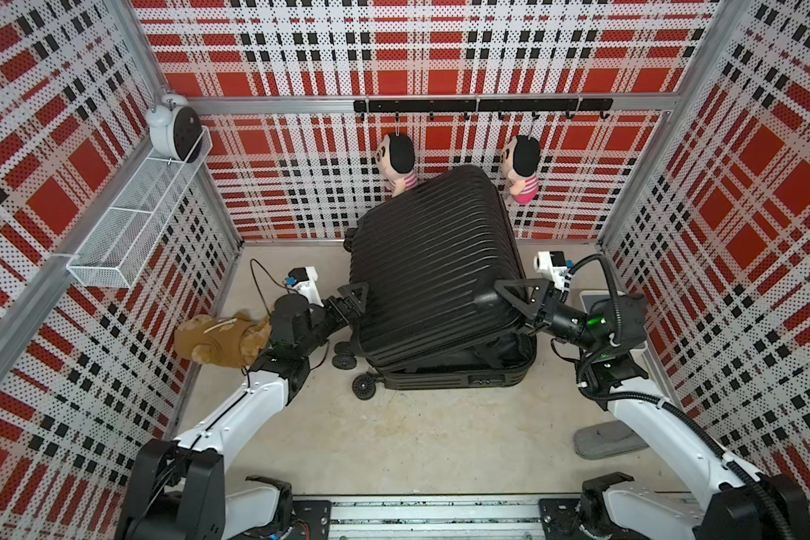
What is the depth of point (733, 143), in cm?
79.6
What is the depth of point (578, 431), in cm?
86.0
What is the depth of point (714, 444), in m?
0.465
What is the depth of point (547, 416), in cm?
89.0
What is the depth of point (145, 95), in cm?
85.4
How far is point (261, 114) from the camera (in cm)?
95.5
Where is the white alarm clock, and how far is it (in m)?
(176, 130), 0.808 m
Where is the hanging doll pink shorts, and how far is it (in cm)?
(520, 155), 97.3 cm
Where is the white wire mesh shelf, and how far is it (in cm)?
(120, 247), 70.4 cm
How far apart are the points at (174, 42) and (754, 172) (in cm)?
119.6
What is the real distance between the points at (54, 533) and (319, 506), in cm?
41.9
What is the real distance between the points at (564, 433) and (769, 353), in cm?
40.5
